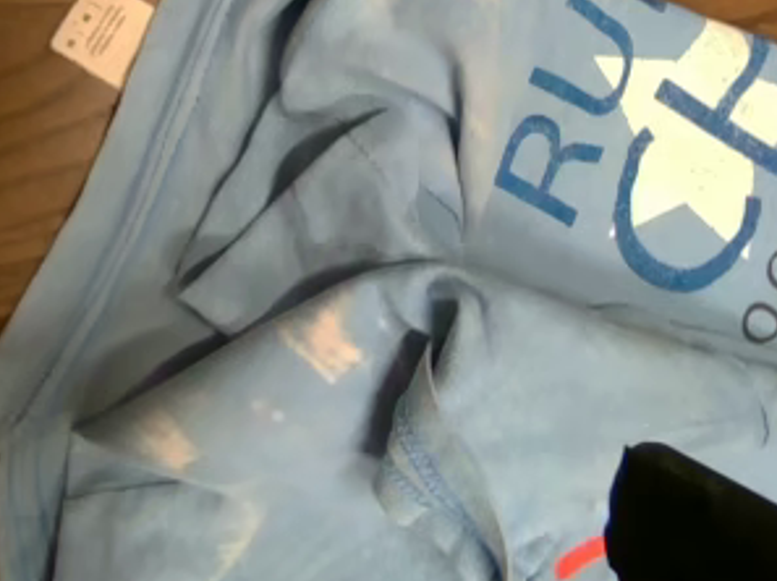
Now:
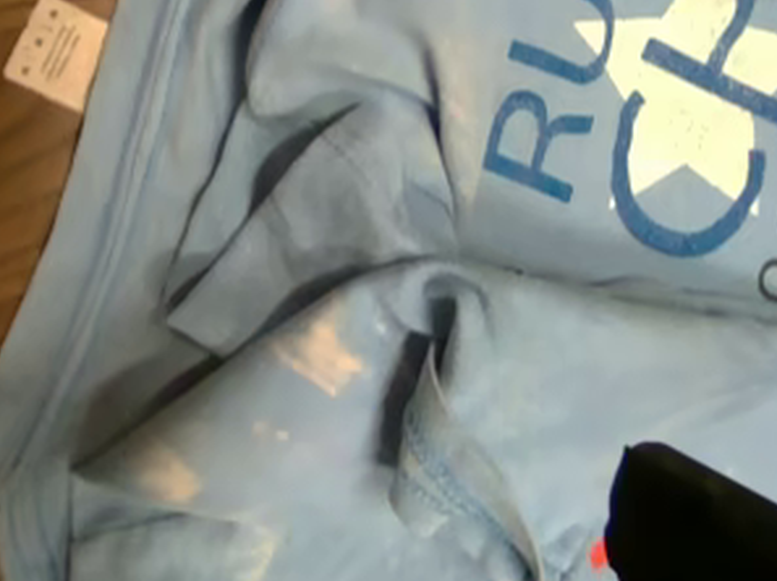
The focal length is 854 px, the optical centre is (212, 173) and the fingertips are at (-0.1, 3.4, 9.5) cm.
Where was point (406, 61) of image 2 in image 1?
[435, 74]
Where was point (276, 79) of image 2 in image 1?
[309, 77]
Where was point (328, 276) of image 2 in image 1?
[338, 269]
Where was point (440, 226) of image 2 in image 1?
[449, 234]
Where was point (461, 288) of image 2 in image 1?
[464, 292]
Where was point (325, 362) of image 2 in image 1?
[327, 350]
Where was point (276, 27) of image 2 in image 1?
[315, 28]
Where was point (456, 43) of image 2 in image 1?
[483, 62]
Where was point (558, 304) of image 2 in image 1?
[554, 320]
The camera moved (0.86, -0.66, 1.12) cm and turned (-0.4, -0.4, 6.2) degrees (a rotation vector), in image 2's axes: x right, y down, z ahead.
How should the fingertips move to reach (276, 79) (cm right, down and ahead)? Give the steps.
Same point in image 1: (309, 77)
Lens distortion: small
Without the rotation = (309, 77) rotated by (0.4, 0.4, -6.2) degrees = (304, 61)
Parallax in x = 304 - 276 = 28 px
Pixels from centre = 304 - 212 = 92 px
Depth = (focal length * move right - pixels from centre * move ahead) / parallax = (854 * 0.86 - 92 * 1.12) / 28 = (734.44 - 103.04) / 28 = 631.4 / 28 = 22.6 cm
Right of the camera = (x - centre x) * depth / focal length = (276 - 212) * 22.6 / 854 = 1.7 cm
Down from the camera = (y - centre y) * depth / focal length = (79 - 173) * 22.6 / 854 = -2.5 cm
Offset = (right, down, depth) - fingertips = (1.7, -2.5, 22.6) - (-0.1, 3.4, 9.5) = (1.8, -5.9, 13.1) cm
Between the fingers? no
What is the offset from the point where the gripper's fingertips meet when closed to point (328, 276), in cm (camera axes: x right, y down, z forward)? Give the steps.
Same point in image 1: (338, 269)
Lens distortion: small
Without the rotation = (338, 269) rotated by (0.4, 0.4, -6.2) degrees = (353, 249)
Parallax in y = 249 - 276 = -27 px
Pixels from centre = 249 - 173 = 76 px
Depth = (focal length * move down - pixels from centre * move ahead) / parallax = (854 * (-0.66) - 76 * 1.12) / (-27) = (-563.64 - 85.12) / (-27) = -648.76 / (-27) = 24.0 cm
Right of the camera = (x - centre x) * depth / focal length = (328 - 212) * 24.0 / 854 = 3.3 cm
Down from the camera = (y - centre y) * depth / focal length = (276 - 173) * 24.0 / 854 = 2.9 cm
Offset = (right, down, depth) - fingertips = (3.3, 2.9, 24.0) - (-0.1, 3.4, 9.5) = (3.4, -0.5, 14.5) cm
Between the fingers? no
